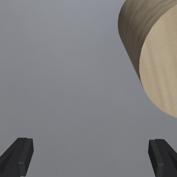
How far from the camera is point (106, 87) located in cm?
19.4

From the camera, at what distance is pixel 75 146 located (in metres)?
0.21

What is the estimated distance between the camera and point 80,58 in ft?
0.61

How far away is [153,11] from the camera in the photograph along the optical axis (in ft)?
0.34

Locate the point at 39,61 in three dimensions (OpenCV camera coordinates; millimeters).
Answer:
(-33, -18, 187)

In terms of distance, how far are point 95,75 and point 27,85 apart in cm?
4.8

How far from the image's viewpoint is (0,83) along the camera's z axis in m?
0.19

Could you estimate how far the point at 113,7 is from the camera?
17.3cm

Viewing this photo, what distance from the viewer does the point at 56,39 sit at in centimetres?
18.1

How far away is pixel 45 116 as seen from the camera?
20.3 cm

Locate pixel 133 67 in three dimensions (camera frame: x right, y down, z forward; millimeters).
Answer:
(30, -14, 188)

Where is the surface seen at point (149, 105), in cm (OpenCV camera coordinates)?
(4.3, 1.2, 19.9)

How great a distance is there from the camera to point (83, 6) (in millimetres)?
173
